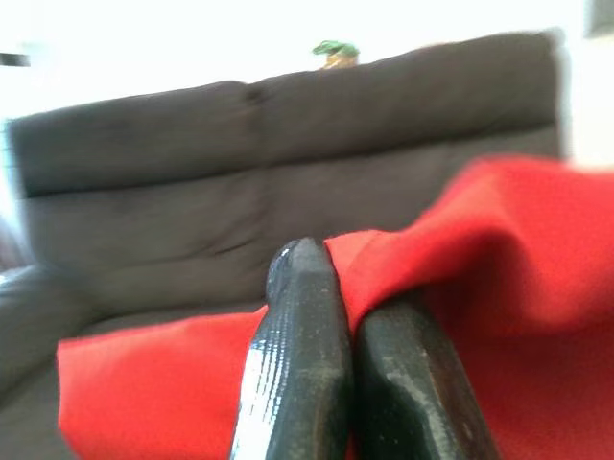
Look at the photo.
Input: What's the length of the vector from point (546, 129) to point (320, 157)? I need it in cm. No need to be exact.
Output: roughly 48 centimetres
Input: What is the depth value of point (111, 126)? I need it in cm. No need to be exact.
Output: roughly 86 centimetres
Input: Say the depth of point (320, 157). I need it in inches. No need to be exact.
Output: roughly 33 inches
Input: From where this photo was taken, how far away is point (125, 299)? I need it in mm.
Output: roughly 875 millimetres
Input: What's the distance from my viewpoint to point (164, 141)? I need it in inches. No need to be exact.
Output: roughly 34 inches
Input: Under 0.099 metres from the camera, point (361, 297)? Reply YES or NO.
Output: YES
